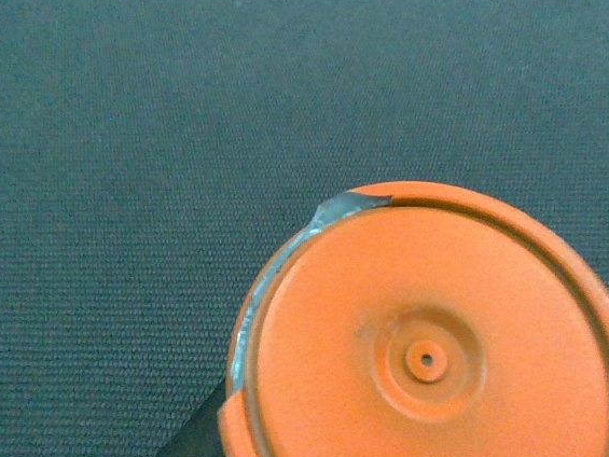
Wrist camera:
Operator: Which has the lower depth value, the point at (377, 286) or the point at (171, 288)? Reply in plain English.
Robot: It's the point at (377, 286).
Operator: Is the gap between the camera and the point at (259, 313) smaller than 15 cm? Yes or no?
Robot: yes
Operator: What's the camera's distance to the orange cap @ (437, 349), in centimeters? Reply in plain English.
Robot: Around 5.9 cm.
Operator: How far is the point at (412, 413) from me, looking through this camera, in centimeters? Reply in plain English.
Robot: 5.9 cm, roughly.
Operator: Estimate, in the real 3D scene, the distance from the point at (377, 286) to the orange cap @ (437, 349). (in centimeters) Reply in plain English.
Robot: They're about 1.2 cm apart.
